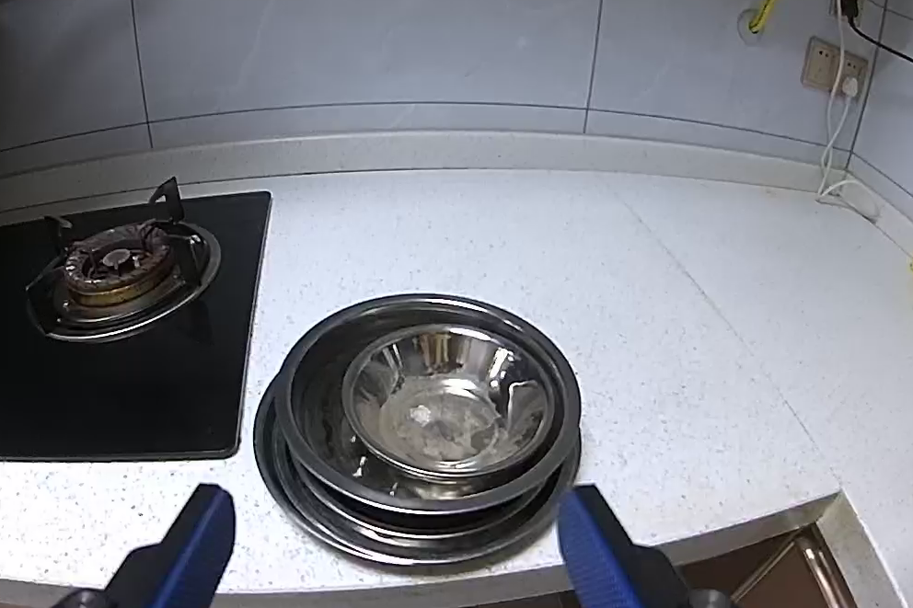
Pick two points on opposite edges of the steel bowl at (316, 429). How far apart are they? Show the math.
True size ≈ 18.2 cm
Edges: (278, 400), (579, 410)
Size in the image = √((579 − 278)² + (410 − 400)²) = 301 px
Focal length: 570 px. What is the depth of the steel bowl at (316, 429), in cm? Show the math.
Depth = focal length × true size / size in the image = 570 × 18.2 / 301 = 34.5 cm
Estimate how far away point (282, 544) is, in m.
0.316
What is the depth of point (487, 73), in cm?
67.5
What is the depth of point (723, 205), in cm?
71.3
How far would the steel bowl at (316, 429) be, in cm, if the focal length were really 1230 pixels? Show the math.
Depth = focal length × true size / size in the image = 1230 × 18.2 / 301 = 74.4 cm
